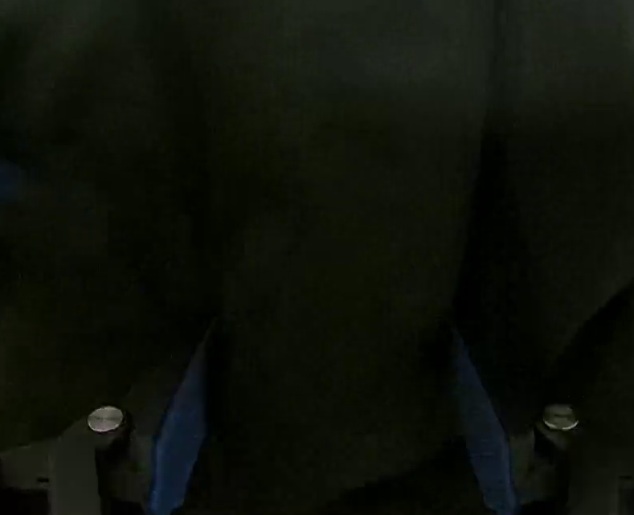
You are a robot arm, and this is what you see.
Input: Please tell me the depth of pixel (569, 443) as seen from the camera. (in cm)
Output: about 7.5 centimeters
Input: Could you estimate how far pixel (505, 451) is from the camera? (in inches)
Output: about 3.2 inches
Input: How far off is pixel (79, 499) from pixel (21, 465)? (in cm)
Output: about 1.9 centimeters
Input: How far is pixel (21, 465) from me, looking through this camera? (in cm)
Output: about 7.2 centimeters
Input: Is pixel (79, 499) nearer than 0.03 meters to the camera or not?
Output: no
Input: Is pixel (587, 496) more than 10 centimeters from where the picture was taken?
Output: no
